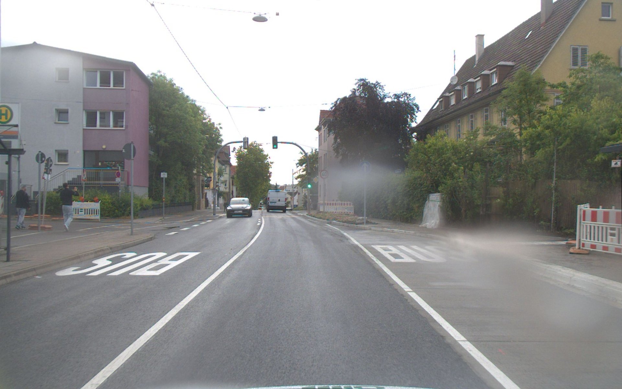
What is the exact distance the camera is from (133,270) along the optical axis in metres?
10.5

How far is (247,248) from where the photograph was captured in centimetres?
1500

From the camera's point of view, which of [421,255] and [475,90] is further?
[475,90]

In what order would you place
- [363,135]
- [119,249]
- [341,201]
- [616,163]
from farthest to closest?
1. [341,201]
2. [363,135]
3. [616,163]
4. [119,249]

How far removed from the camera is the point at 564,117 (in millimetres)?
17739

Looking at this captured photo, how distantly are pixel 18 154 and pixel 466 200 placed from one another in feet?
54.8

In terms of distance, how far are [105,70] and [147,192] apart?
8525mm

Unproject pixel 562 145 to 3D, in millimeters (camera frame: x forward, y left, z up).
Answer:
(17181, -8088, 1448)

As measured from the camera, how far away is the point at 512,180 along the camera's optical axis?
19.3 m

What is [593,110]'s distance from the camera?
17.8 m

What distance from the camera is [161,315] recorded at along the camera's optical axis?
21.2 feet

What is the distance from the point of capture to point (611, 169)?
52.1 ft

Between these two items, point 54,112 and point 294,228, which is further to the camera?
point 54,112

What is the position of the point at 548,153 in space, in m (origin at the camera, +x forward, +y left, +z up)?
(18.10, -8.04, 1.25)

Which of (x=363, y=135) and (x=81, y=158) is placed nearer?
(x=81, y=158)

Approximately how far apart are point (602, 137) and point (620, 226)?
19.5 feet

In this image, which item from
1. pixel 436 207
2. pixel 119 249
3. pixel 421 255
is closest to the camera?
pixel 421 255

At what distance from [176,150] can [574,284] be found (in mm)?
40884

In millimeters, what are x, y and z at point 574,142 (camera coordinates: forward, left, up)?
(17004, -8412, 1508)

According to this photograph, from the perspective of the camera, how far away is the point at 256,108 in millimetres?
37158

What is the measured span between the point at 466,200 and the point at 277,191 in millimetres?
34403

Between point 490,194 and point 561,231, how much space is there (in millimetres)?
3701

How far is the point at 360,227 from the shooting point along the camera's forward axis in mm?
25034
